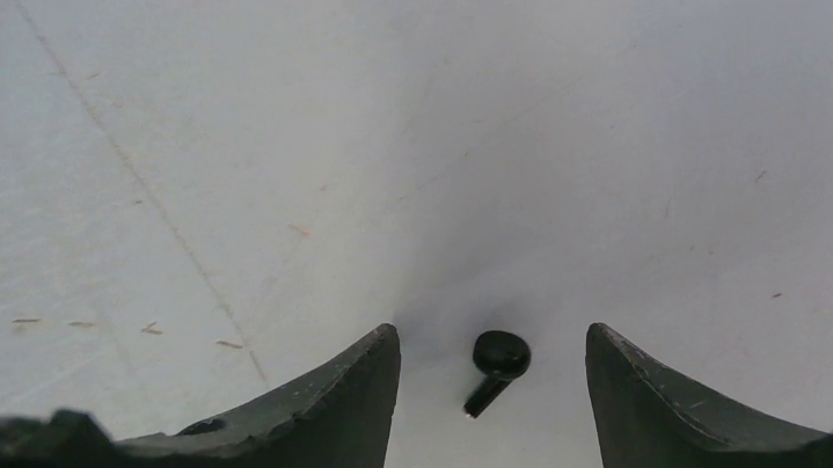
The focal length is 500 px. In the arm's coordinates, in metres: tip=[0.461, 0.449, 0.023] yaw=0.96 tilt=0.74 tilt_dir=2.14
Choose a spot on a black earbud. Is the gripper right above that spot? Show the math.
Black earbud: pixel (503, 355)
Going straight down, the gripper lands at: (478, 320)
Offset right in the image ≈ 0.006 m
Offset up in the image ≈ -0.010 m
Image right, in the arm's axes = (cos(yaw), sin(yaw)) = (cos(0.96), sin(0.96)) = (0.574, 0.819)
Image up, in the arm's axes = (-sin(yaw), cos(yaw)) = (-0.819, 0.574)
Move = offset right × image right + offset up × image up = 0.006 × (0.574, 0.819) + (-0.010) × (-0.819, 0.574) = (0.012, -0.001) m
New position = tip + move = (0.461, 0.449) + (0.012, -0.001) = (0.473, 0.448) m
Distance to move = √(0.012² + (-0.001)²) = 0.012 m
Lined up (within 0.02 m)? 0.012 < 0.02, so yes
